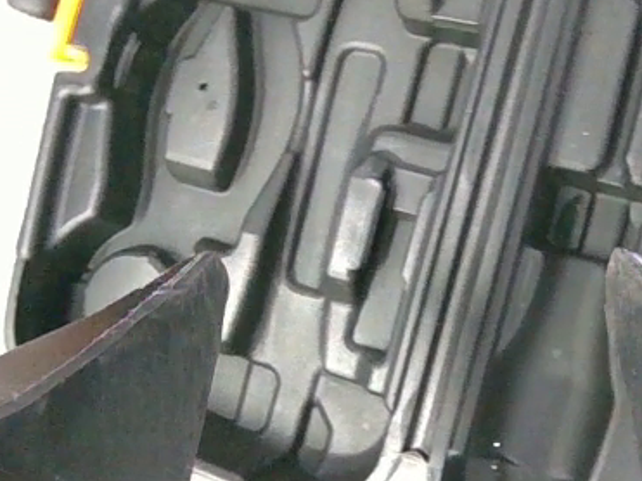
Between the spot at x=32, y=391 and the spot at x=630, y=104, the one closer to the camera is the spot at x=32, y=391.
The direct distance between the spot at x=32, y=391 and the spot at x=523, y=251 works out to 141 mm.
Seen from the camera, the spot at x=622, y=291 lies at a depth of 135 mm.
